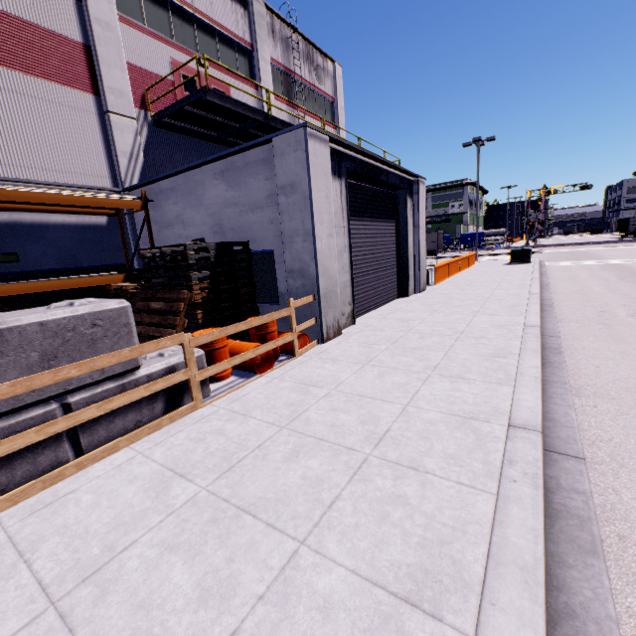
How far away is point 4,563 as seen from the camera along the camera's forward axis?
258 cm

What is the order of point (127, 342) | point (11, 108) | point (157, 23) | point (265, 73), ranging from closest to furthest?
1. point (127, 342)
2. point (11, 108)
3. point (157, 23)
4. point (265, 73)

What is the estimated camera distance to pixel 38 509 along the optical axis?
315 centimetres

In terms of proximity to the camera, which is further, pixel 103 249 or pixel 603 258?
pixel 603 258

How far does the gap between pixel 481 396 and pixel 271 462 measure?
10.3 feet

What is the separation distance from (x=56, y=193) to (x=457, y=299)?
1308cm

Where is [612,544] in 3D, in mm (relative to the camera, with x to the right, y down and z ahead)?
(2403, 1844, 2594)

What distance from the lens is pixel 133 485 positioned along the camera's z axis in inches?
133

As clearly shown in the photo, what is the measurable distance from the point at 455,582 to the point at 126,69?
15841mm

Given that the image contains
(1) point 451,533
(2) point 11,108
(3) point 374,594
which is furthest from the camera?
(2) point 11,108

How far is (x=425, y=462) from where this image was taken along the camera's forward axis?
131 inches

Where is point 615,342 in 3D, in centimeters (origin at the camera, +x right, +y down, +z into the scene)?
(658, 54, 704)

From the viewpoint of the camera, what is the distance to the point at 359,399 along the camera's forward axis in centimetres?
482

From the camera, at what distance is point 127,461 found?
3791 millimetres

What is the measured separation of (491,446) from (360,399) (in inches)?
72.5

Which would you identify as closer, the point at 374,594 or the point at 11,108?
the point at 374,594

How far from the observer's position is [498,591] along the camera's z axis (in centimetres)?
205

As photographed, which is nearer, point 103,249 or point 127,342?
point 127,342

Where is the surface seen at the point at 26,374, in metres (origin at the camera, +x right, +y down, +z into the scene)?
(-3.14, 0.60, 3.42)

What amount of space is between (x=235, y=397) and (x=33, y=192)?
771 centimetres

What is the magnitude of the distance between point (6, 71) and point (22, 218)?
13.1ft

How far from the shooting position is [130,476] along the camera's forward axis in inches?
138

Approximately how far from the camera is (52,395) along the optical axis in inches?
142
